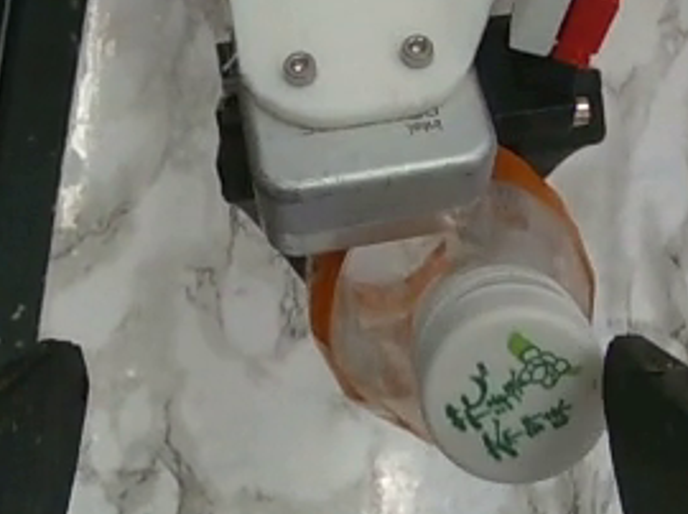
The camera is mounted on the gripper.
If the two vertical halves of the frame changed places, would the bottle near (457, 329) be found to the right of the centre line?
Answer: no
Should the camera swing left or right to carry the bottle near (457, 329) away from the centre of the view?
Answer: left
